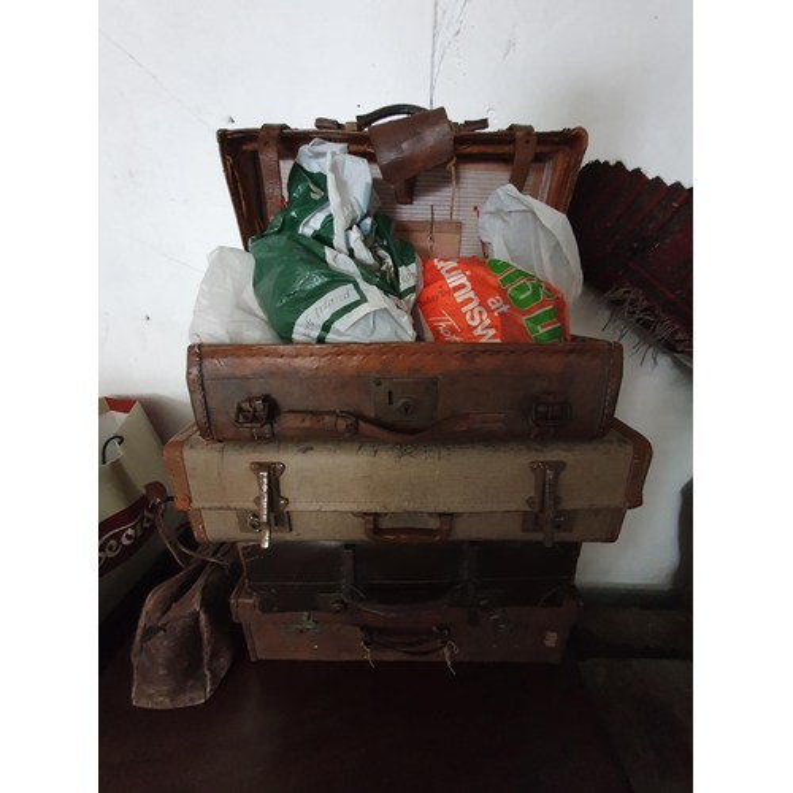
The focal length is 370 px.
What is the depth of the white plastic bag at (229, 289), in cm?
70.8
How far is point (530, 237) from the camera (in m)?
0.825
